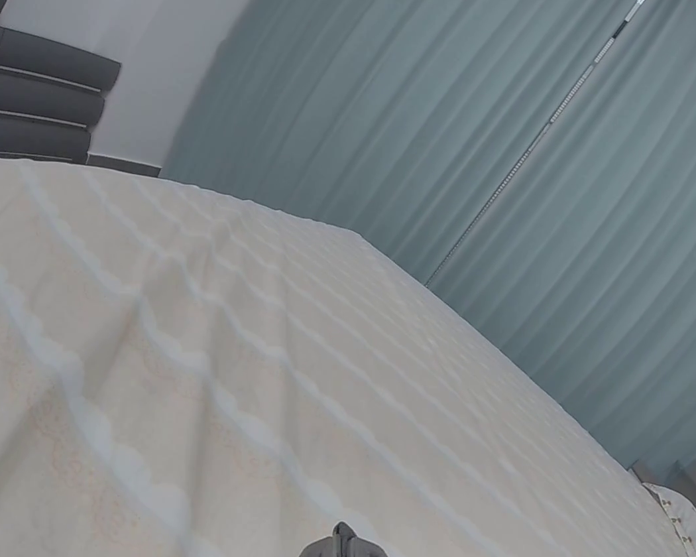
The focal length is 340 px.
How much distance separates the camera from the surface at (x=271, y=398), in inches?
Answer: 8.6 inches
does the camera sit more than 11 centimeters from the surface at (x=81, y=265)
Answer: Yes
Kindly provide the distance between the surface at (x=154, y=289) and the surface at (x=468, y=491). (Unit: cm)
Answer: 31.1 centimeters
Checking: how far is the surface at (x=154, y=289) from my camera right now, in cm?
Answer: 24.8 centimeters
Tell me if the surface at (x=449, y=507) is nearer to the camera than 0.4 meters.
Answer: Yes
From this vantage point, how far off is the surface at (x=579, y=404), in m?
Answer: 1.246 meters
